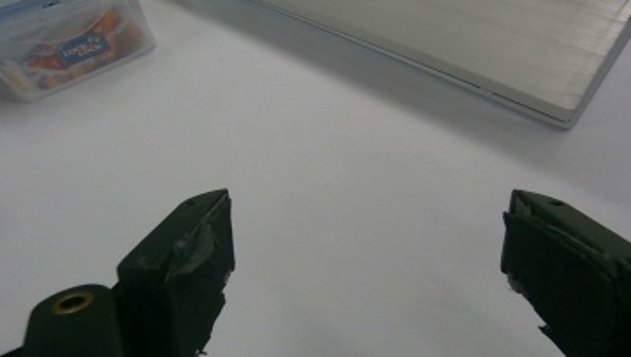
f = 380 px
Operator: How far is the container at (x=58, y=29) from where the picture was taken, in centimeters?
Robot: Depth: 28.5 centimeters.
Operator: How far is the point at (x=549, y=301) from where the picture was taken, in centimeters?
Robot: Depth: 7.8 centimeters.
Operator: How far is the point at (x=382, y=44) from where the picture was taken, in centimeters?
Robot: Depth: 30.2 centimeters.
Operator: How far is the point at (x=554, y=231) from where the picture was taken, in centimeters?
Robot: Depth: 7.6 centimeters.
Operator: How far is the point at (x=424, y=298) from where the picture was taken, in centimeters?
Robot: Depth: 18.7 centimeters.
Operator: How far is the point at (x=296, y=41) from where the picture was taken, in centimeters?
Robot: Depth: 33.0 centimeters.
